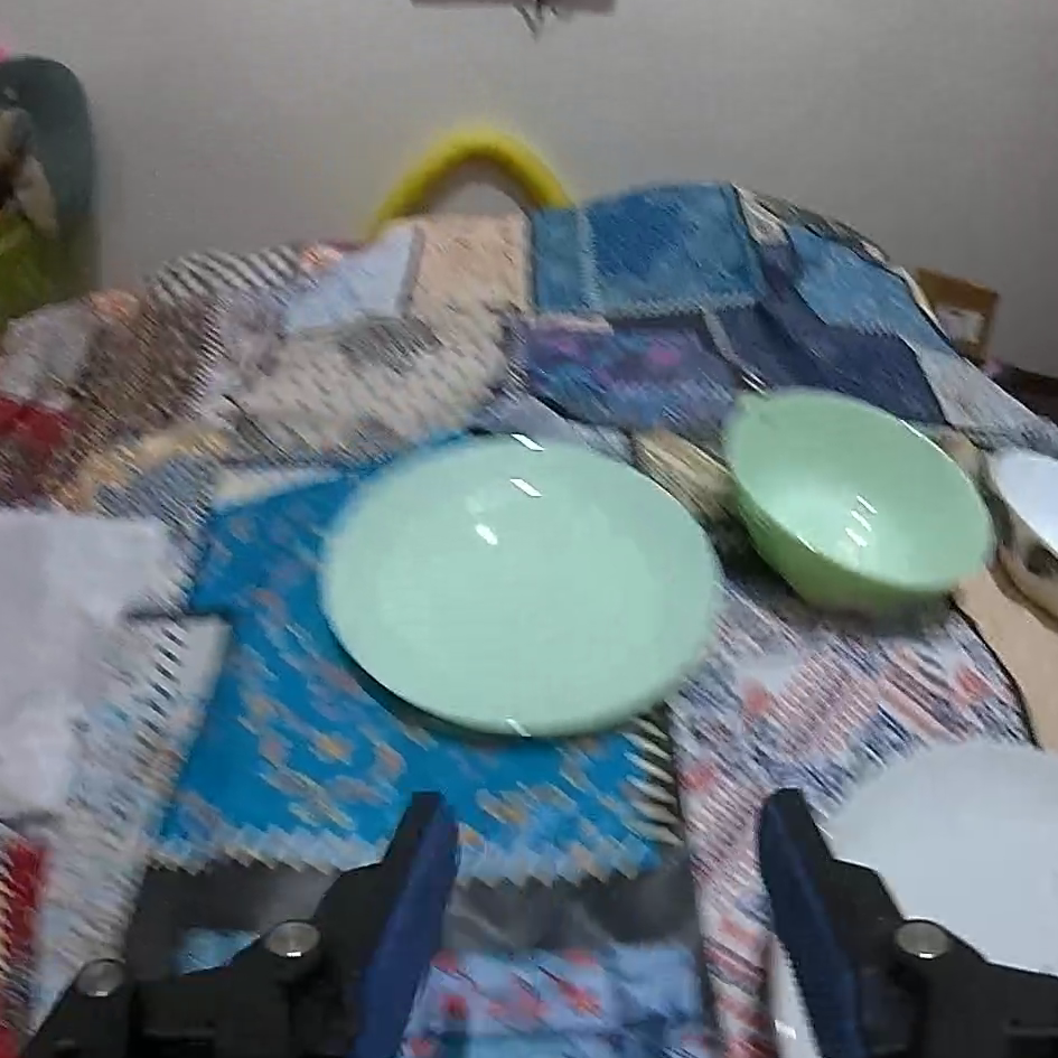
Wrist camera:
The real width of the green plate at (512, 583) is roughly 18.3 centimetres.
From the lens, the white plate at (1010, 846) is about 23.3 centimetres away.
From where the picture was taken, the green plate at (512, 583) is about 32.5 centimetres away.
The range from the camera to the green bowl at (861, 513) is 37.5 centimetres.
